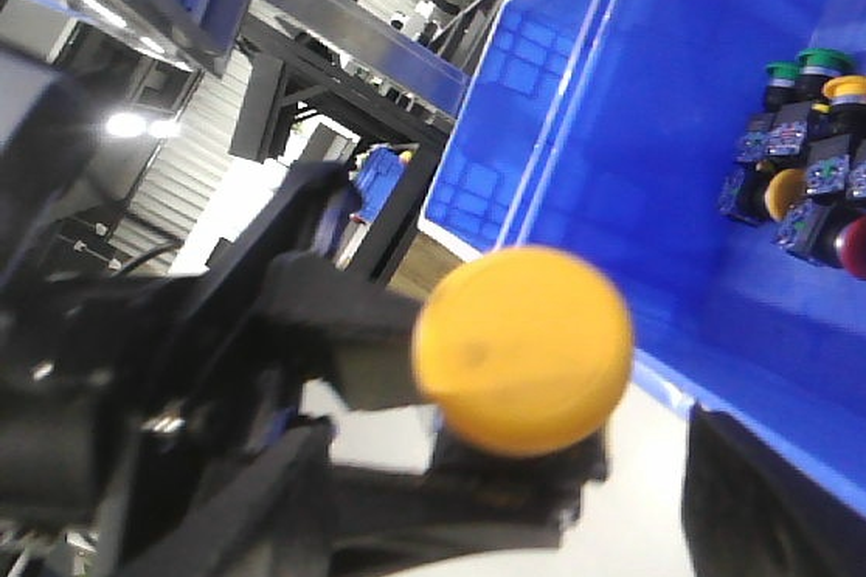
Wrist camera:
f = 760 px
For the yellow button seen at (522, 334), give the up-or-down offset from the gripper's boresight in the wrist image. Reply in plain English.
Answer:
The vertical component of the yellow button seen at (522, 334)'s offset from the gripper axis, in the wrist image, is 1.4 centimeters up.
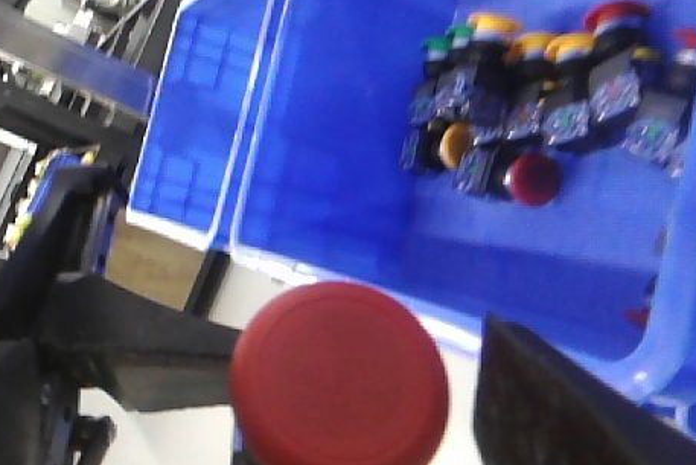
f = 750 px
For the red button seen at (340, 391), give the up-or-down offset from the gripper's boresight in the wrist image. Reply in plain English.
Answer:
The vertical component of the red button seen at (340, 391)'s offset from the gripper axis, in the wrist image, is 0.6 centimeters down.
